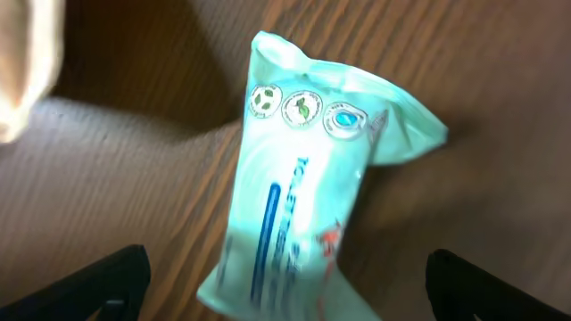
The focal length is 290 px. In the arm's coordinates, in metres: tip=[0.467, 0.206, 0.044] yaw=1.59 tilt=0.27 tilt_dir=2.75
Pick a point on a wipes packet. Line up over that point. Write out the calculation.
Wipes packet: at (334, 121)
Spot straight below the gripper: (282, 254)
Error right in the picture ≈ 0.018 m
Error up in the picture ≈ 0.046 m
Picture right, in the arm's axes = (cos(yaw), sin(yaw)) = (cos(1.59), sin(1.59)) = (-0.019, 1.000)
Picture up, in the arm's axes = (-sin(yaw), cos(yaw)) = (-1.000, -0.019)
Move = error right × picture right + error up × picture up = 0.018 × (-0.019, 1.000) + 0.046 × (-1.000, -0.019) = (-0.046, 0.017) m
New position = tip + move = (0.467, 0.206) + (-0.046, 0.017) = (0.421, 0.223) m
Length of the move = √((-0.046)² + 0.017²) = 0.049 m
Lined up to begin with (within 0.02 m)? 0.049 ≥ 0.02, so no
